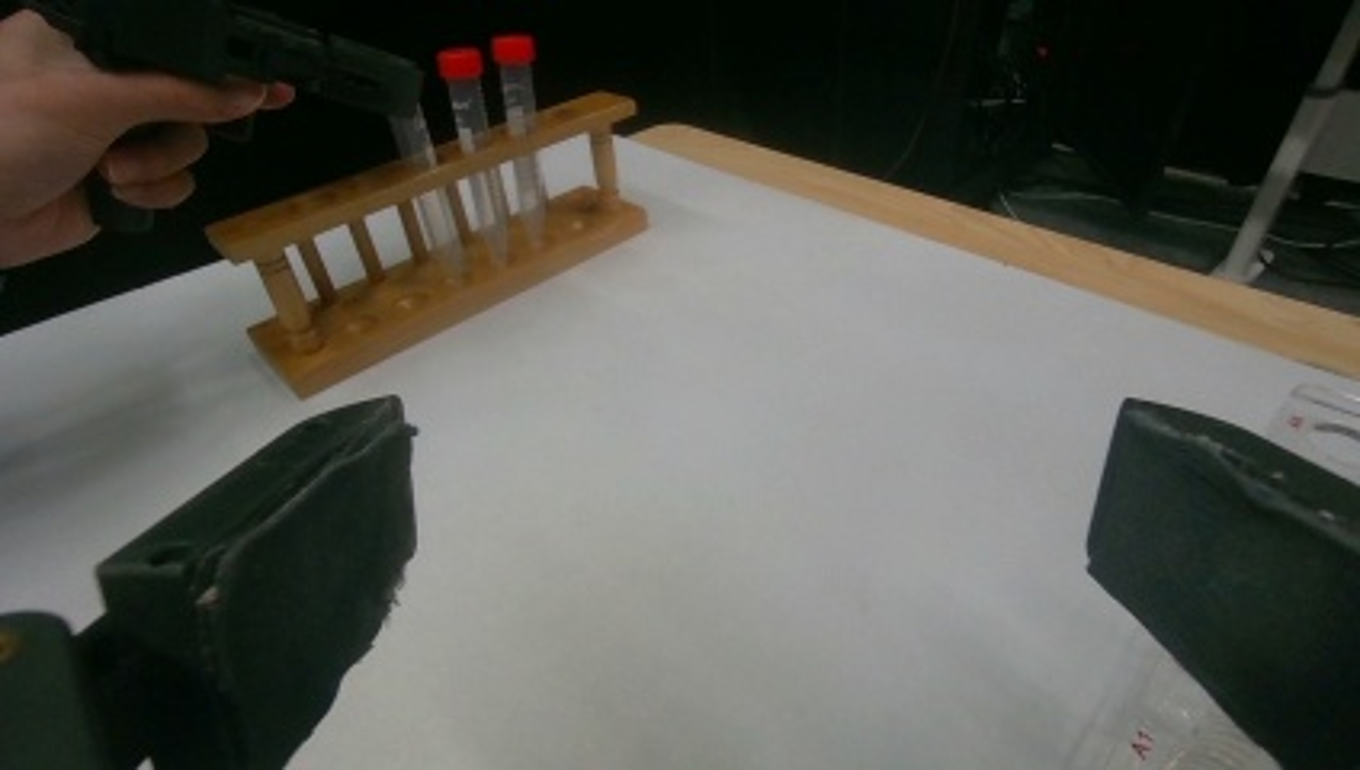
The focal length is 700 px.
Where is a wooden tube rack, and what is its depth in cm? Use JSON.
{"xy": [338, 328], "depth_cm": 37.2}
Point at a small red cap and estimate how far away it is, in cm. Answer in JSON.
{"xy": [511, 46], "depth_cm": 36.4}
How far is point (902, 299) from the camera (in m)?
0.383
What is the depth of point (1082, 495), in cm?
26.8
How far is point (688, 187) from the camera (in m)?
0.523
